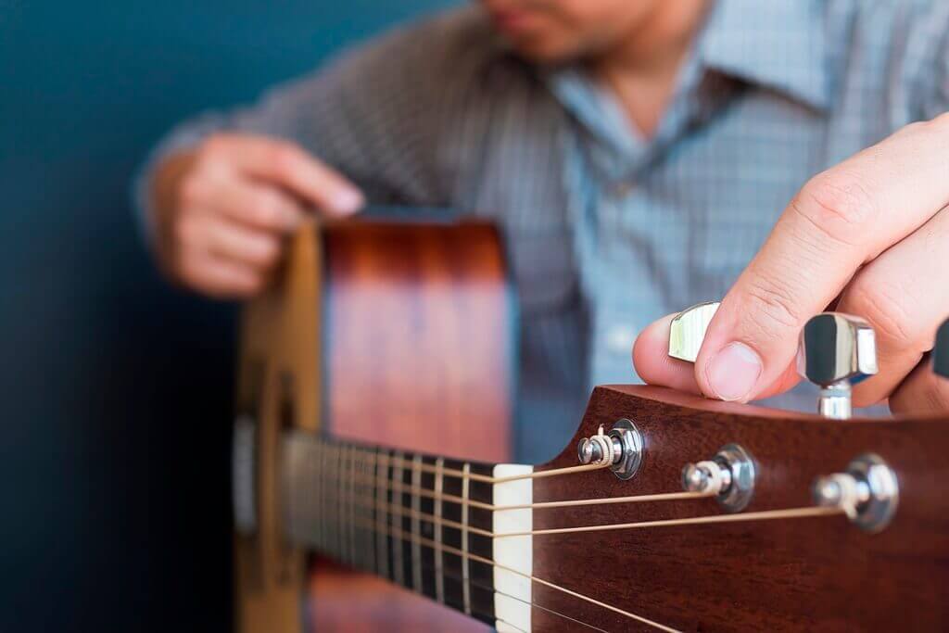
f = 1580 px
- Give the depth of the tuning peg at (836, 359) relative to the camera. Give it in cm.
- 37.4 cm.
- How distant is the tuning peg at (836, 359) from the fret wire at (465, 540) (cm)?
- 14.3 cm.
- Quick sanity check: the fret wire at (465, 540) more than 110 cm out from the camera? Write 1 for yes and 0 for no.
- 0
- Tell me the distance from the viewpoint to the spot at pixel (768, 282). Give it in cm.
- 40.4 cm.
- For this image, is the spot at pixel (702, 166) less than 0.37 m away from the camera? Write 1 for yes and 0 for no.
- 0
